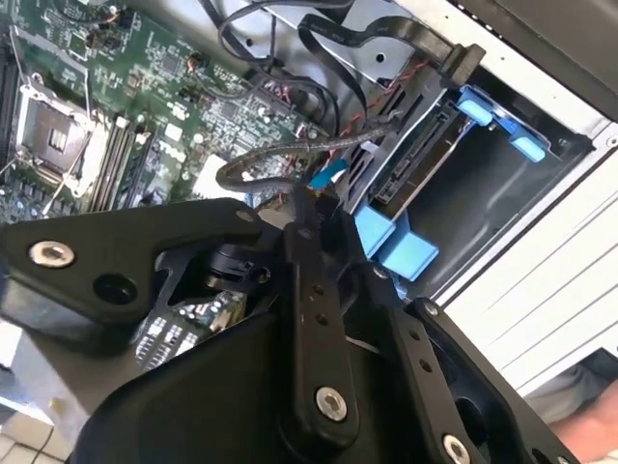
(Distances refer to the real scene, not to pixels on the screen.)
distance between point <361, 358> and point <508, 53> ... 136 mm
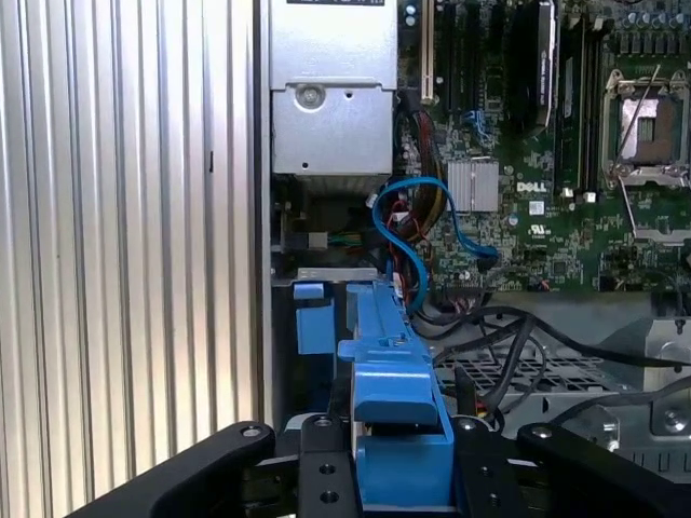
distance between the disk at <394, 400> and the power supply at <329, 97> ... 169 mm
